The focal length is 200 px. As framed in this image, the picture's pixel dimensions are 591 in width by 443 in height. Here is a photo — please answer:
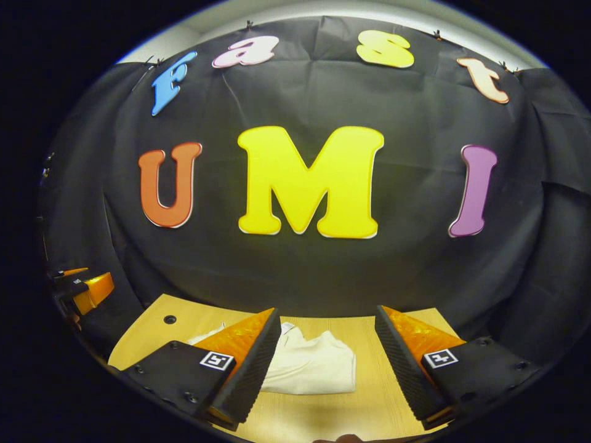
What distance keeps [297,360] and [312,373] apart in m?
0.07

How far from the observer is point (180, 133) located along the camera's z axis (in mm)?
499

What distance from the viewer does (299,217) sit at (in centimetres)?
52.1

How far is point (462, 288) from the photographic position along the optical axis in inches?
20.40

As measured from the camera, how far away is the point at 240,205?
0.53 metres

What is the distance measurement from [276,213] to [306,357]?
1.547ft

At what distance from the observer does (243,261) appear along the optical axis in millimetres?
578

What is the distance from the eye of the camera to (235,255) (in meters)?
0.58

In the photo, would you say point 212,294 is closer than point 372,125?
No

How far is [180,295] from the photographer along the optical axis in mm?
684

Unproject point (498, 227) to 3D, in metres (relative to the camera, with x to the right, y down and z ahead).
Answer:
(0.736, 0.018, 0.433)

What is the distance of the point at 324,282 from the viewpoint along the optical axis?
57.1cm

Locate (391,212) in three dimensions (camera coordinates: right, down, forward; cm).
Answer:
(26.0, -2.9, 49.3)

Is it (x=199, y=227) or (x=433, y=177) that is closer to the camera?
(x=433, y=177)

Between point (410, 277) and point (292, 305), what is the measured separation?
16.17 inches

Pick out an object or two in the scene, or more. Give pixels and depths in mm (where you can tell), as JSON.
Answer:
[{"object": "garment", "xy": [311, 367], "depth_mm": 392}, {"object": "table", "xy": [327, 418]}]

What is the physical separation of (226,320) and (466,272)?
0.92m

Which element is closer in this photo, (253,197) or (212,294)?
(253,197)
